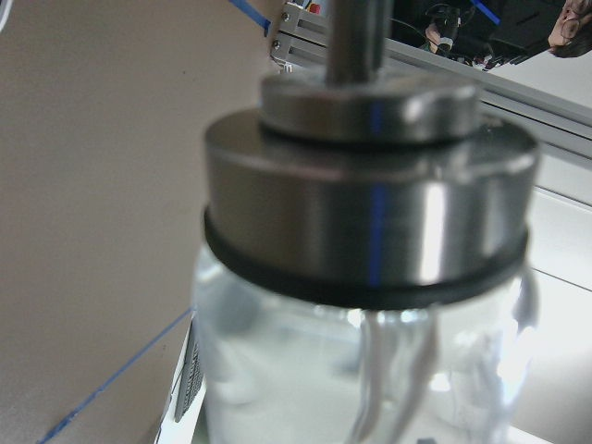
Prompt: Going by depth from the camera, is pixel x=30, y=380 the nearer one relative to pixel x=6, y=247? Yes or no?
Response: No

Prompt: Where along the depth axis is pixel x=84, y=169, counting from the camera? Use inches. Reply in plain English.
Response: I'd estimate 11.1 inches.

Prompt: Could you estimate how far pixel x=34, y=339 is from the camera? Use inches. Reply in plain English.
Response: 11.7 inches, roughly.

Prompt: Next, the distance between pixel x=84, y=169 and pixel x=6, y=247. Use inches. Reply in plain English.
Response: Straight line: 2.7 inches.

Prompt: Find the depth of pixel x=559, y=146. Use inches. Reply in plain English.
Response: Approximately 18.9 inches.

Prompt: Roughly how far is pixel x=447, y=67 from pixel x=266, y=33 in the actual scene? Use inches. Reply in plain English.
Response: ~8.2 inches

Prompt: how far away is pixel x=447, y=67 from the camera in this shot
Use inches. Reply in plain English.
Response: Approximately 19.0 inches.

